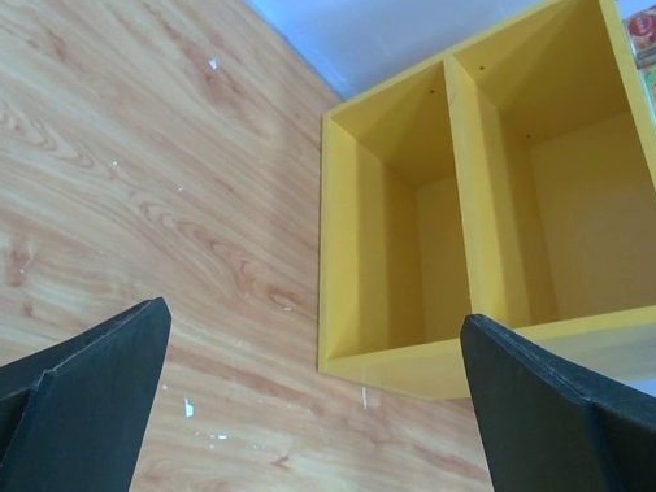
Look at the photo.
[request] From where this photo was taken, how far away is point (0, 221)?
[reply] ~12.8 in
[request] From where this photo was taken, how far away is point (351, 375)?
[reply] ~21.7 in
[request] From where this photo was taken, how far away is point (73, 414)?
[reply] ~3.5 in
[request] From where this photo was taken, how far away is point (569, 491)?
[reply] ~3.4 in
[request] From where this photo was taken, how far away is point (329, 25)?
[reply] ~26.8 in
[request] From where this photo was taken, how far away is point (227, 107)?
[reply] ~21.2 in
